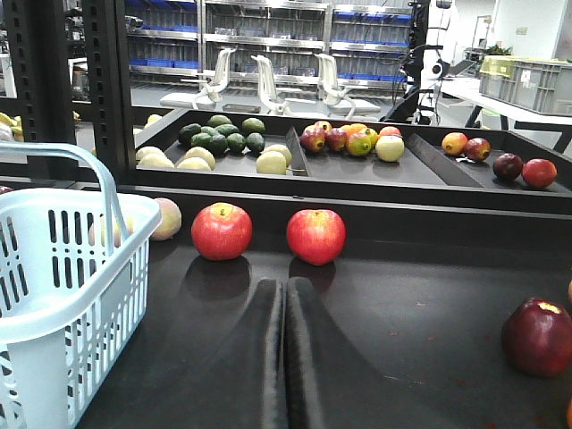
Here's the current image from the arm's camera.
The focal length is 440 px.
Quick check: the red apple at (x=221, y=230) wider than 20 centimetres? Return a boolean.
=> False
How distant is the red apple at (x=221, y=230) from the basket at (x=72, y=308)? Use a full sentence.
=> As the crow flies, the basket at (x=72, y=308) to the red apple at (x=221, y=230) is 0.359 metres.
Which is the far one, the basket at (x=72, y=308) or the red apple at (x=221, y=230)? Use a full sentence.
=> Of the basket at (x=72, y=308) and the red apple at (x=221, y=230), the camera is farther from the red apple.
